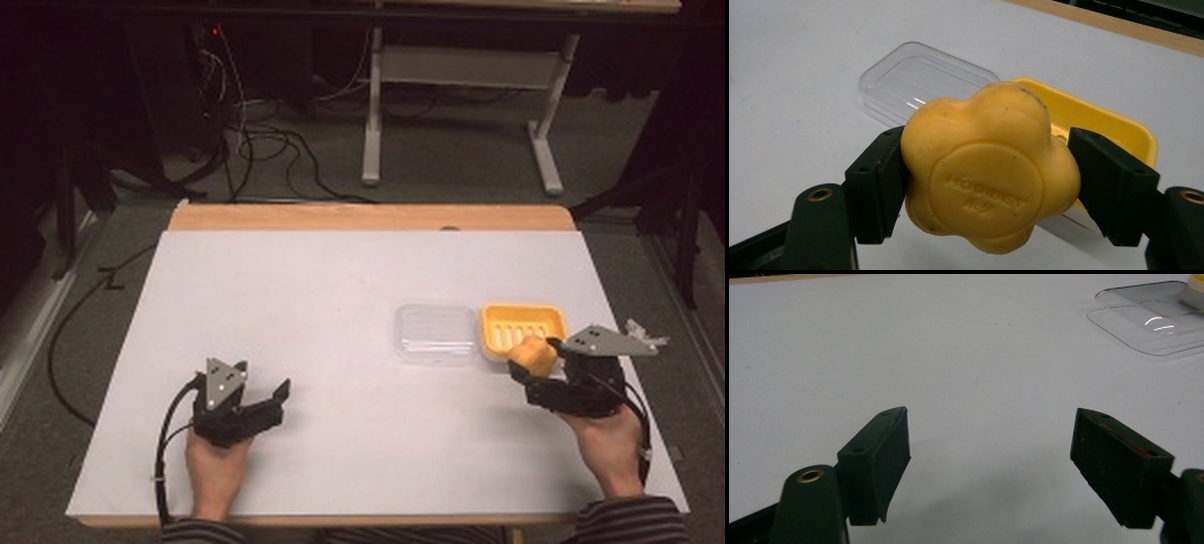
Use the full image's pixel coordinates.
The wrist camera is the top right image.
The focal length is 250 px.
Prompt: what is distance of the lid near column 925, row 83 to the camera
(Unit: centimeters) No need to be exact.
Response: Roughly 27 cm

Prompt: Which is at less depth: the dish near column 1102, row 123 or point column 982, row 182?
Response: Point column 982, row 182

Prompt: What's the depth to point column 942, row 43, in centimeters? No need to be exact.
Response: Roughly 32 cm

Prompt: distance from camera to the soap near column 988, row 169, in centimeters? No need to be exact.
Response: Roughly 7 cm

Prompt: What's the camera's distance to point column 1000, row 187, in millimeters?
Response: Roughly 73 mm

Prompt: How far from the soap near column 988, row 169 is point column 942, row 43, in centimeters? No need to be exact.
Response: Roughly 28 cm

